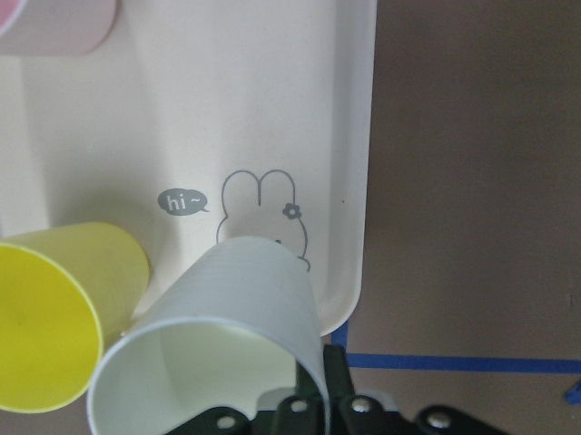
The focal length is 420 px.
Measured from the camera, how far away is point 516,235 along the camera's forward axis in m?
0.24

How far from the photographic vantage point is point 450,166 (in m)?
0.23

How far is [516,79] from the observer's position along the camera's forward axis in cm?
22.2

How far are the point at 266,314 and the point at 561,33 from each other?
21.4 centimetres

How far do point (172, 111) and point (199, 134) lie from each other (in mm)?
19

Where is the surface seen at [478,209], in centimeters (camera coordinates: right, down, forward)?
(10.6, -0.5, 24.0)

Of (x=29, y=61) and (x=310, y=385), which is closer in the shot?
(x=310, y=385)

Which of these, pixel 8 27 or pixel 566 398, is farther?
pixel 566 398

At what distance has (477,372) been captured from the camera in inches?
10.47

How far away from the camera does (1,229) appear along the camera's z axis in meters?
0.25

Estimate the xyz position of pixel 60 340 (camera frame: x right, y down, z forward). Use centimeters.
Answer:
(-12.2, 6.4, 22.1)

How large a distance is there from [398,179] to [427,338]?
4.01 inches

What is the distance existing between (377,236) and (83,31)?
0.18 m

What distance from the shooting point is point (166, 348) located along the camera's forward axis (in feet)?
0.51

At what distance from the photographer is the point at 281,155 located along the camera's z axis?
0.23 m

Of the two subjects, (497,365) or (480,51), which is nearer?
(480,51)

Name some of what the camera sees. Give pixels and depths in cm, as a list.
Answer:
- IKEA cup (228, 318): 10.9 cm

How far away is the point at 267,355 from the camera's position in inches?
7.35
